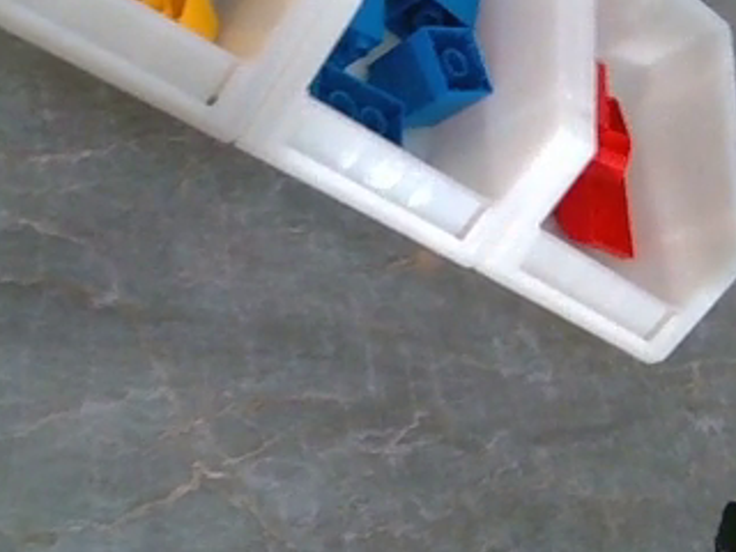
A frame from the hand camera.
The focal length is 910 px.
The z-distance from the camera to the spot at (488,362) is 16.4 inches.
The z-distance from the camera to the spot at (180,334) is 12.6 inches.
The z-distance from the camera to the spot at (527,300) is 17.7 inches.
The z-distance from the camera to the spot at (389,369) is 14.9 inches.
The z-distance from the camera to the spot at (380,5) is 15.2 inches.
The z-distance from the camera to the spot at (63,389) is 11.2 inches.
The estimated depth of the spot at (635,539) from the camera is 17.7 inches.
